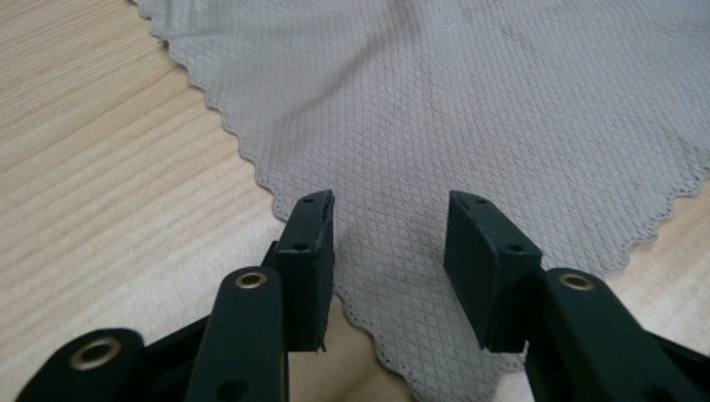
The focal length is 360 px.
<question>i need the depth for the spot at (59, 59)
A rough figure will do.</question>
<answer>roughly 6 in</answer>
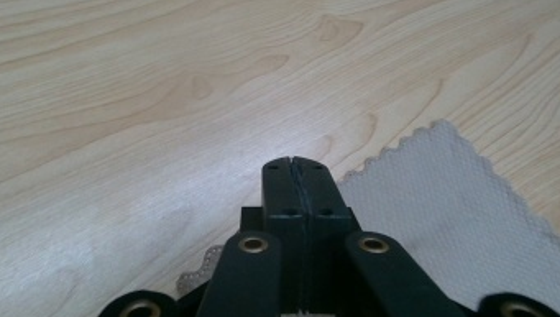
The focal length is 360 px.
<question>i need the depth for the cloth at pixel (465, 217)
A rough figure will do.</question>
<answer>roughly 8 in</answer>
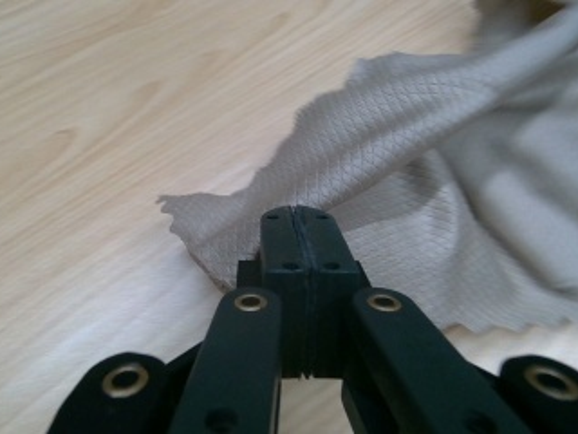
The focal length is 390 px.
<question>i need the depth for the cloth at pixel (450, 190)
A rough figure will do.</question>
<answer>roughly 5 in</answer>
